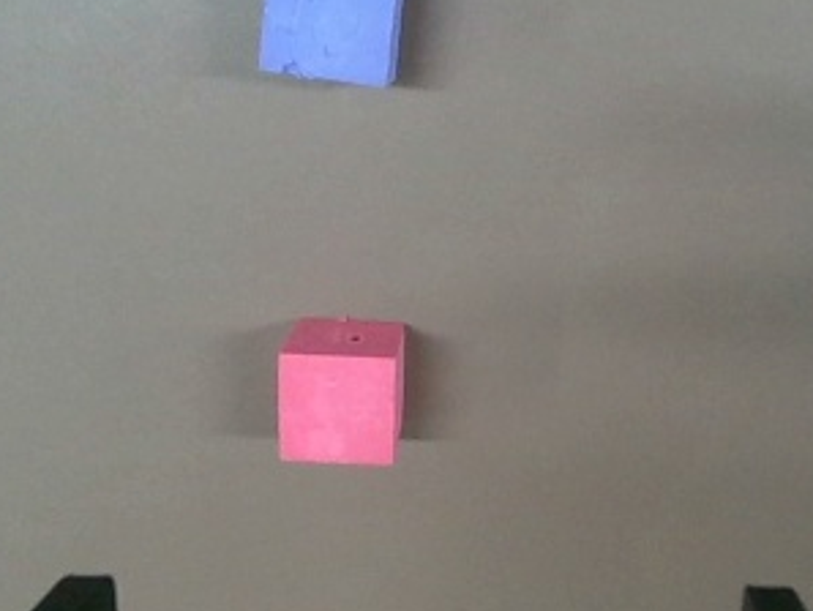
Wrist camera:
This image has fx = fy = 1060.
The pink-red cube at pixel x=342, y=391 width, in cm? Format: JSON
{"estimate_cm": 6.5}

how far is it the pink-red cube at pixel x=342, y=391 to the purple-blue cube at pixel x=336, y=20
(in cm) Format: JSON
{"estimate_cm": 18.5}

